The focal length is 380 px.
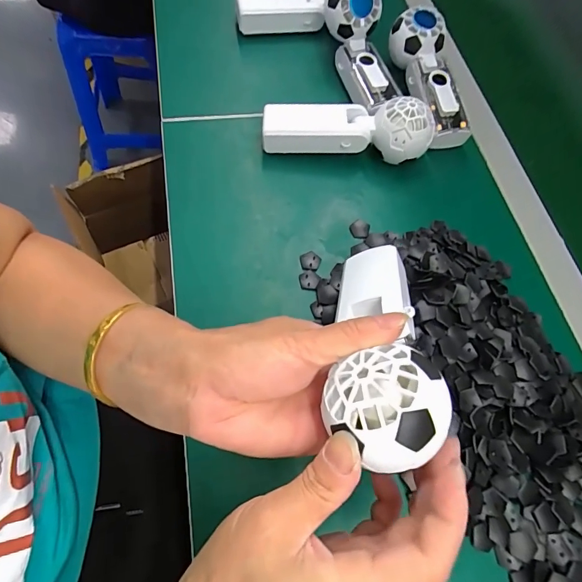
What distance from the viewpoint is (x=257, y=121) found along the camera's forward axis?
0.423 meters

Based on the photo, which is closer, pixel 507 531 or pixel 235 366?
pixel 235 366

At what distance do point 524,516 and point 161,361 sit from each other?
281 mm

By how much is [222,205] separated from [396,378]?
264 millimetres

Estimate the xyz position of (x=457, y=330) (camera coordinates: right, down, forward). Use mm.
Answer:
(140, 33, 321)

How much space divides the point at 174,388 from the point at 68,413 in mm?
182

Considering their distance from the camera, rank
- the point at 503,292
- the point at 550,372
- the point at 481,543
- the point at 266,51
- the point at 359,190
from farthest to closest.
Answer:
the point at 266,51 > the point at 359,190 > the point at 503,292 > the point at 550,372 > the point at 481,543

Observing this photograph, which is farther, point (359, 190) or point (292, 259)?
point (359, 190)

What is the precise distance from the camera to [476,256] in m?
0.365

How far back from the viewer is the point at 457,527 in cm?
15.8

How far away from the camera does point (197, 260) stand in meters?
0.356

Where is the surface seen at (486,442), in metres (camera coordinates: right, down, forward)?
(0.144, 0.112, 0.282)

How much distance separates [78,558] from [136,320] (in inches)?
7.89

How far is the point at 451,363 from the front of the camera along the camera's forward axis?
306 millimetres

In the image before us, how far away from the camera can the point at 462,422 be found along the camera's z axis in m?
0.292

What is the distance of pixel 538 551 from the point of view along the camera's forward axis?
266mm

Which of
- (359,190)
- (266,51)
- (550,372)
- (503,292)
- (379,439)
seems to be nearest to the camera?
(379,439)

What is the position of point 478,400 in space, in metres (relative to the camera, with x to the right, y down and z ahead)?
(0.144, 0.084, 0.295)

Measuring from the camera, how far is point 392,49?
45.7 cm

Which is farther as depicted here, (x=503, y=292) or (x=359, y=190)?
(x=359, y=190)

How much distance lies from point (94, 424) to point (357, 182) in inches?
13.11

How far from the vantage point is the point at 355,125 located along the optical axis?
38.0 cm

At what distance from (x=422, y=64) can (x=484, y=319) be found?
11.56 inches
